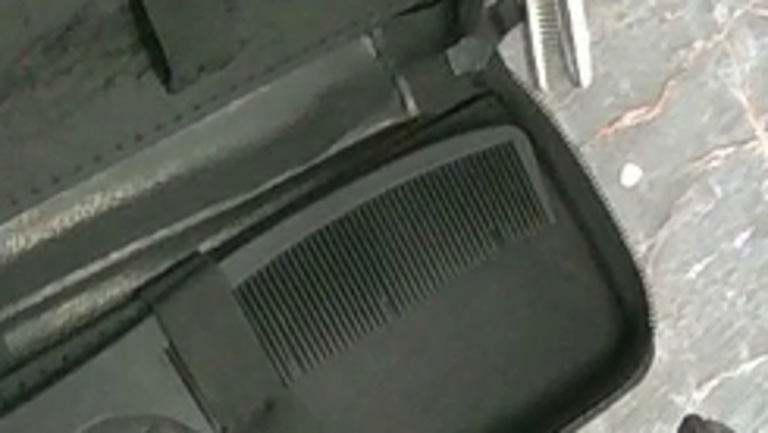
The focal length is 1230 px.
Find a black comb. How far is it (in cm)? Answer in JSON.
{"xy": [362, 255], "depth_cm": 31.2}
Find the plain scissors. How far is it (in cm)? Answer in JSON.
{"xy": [556, 10], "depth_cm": 34.9}
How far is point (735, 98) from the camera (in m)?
0.391
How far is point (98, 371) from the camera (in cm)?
28.4
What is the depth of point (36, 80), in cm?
26.4
